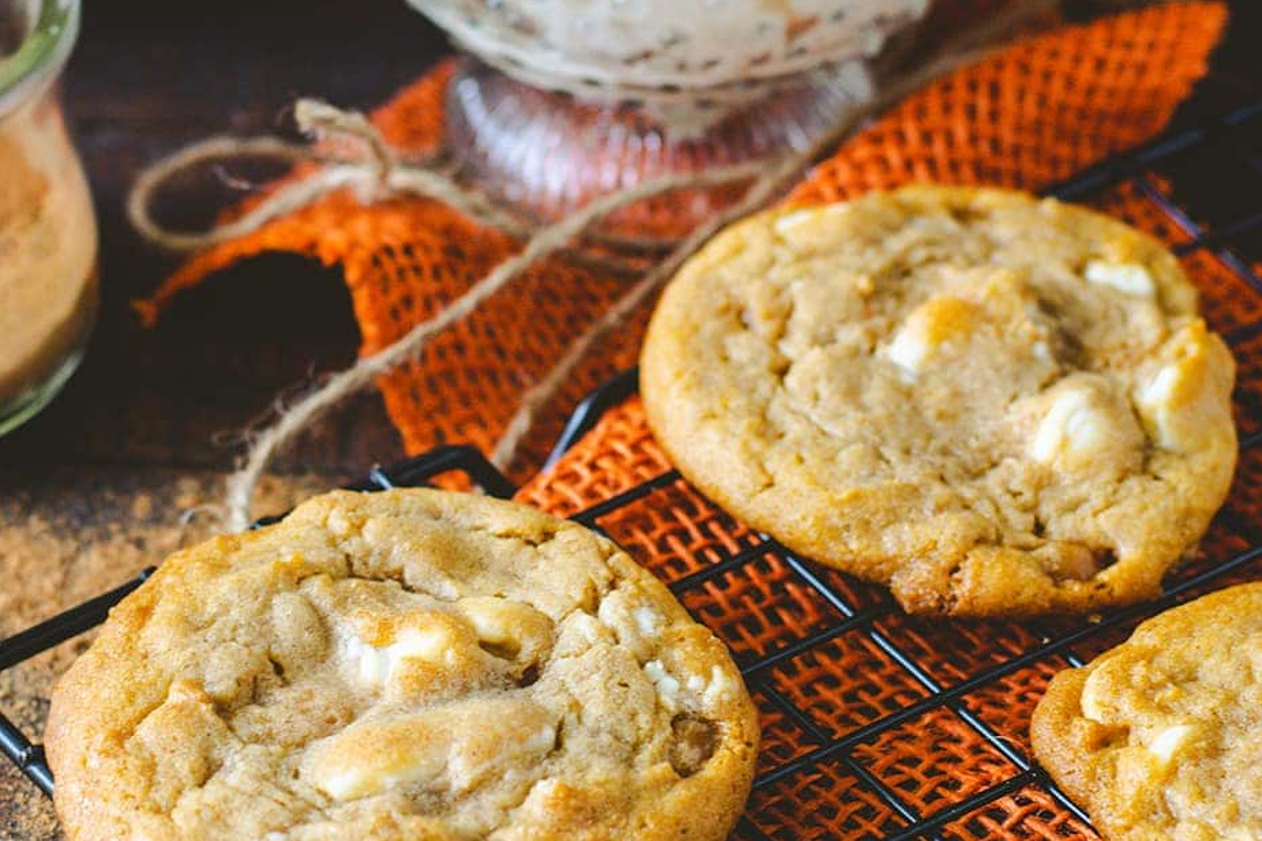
### What's nearer the camera in this picture, the cookie at (401,742) or the orange burlap fabric at (562,300)?
the cookie

### What's your best estimate of how long the glass bowl foot at (631,141) is (centimeters)?
about 6.7 cm

### Now find how far the orange burlap fabric at (562,300) is from the glass bowl foot at (631,141). (Unit: centimeters)
about 3.7 cm

